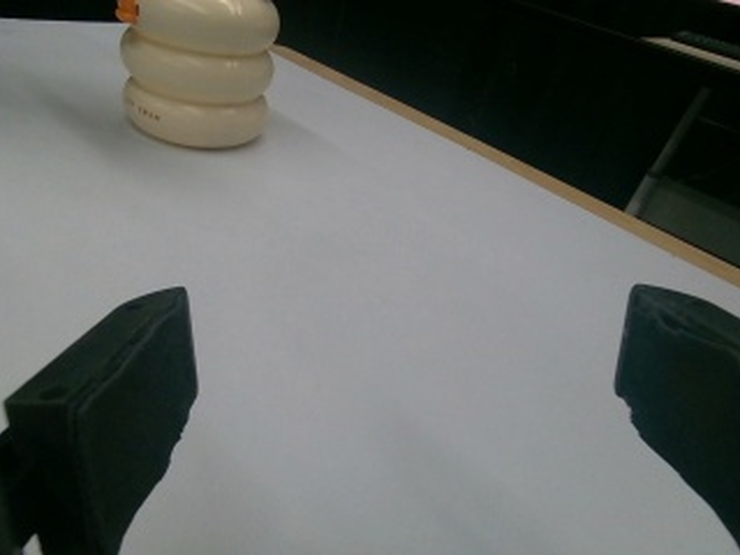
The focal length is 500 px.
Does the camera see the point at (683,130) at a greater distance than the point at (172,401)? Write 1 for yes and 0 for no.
1
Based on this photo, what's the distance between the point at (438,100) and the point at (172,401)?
168.1 cm
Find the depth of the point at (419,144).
46.9 cm
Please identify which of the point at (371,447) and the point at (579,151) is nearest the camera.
The point at (371,447)
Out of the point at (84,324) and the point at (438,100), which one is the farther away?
The point at (438,100)
